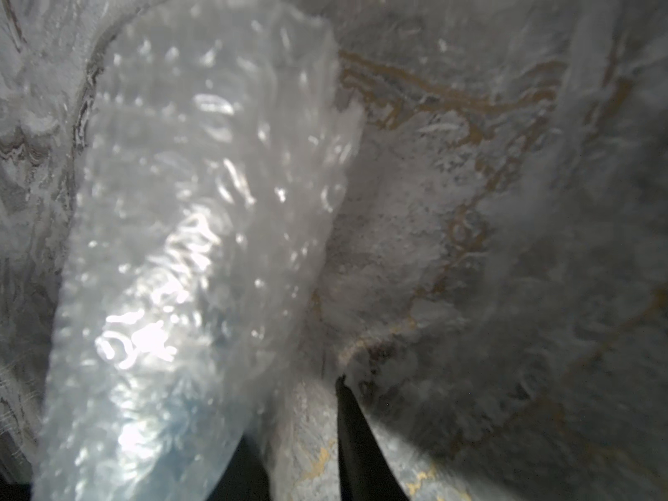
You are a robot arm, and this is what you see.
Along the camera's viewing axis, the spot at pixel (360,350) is 9.9 centimeters out.
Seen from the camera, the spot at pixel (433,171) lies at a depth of 8.4 centimeters.
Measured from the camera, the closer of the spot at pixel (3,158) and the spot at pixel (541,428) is the spot at pixel (541,428).
